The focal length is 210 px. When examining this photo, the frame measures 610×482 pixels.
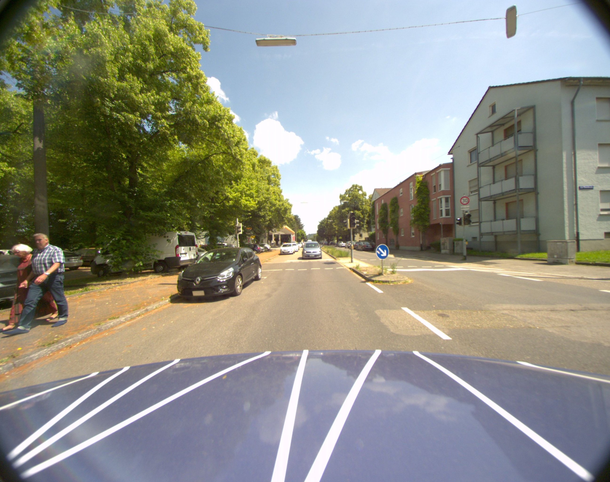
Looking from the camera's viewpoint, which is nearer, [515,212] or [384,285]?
[384,285]

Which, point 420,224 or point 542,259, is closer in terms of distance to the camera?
point 542,259

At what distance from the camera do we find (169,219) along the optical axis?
10726mm

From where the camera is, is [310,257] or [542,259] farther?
[310,257]

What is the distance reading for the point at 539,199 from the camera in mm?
13806

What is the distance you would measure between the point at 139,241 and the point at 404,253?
25.1 m

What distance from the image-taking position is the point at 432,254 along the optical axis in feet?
68.8

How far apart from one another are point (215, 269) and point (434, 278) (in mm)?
8640

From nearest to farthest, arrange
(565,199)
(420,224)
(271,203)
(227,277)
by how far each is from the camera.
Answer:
(227,277)
(565,199)
(420,224)
(271,203)

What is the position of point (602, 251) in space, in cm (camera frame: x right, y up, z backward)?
(1735, -44, -1254)

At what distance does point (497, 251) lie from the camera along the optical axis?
669 inches

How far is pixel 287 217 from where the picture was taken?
116 feet

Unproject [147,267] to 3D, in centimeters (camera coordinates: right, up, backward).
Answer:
(-778, -115, -1049)

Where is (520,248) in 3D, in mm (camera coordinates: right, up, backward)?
(15152, -390, -15107)

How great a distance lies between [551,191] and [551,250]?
4.98 metres

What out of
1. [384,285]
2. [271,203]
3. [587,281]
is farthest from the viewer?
[271,203]

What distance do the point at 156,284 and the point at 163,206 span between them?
11.8 feet

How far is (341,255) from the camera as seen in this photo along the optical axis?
1837 cm

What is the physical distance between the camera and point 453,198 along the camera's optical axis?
21.6 metres

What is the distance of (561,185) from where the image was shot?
12650mm

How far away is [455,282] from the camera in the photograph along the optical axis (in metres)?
8.21

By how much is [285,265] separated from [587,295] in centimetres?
1353

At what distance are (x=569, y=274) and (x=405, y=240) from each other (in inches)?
774
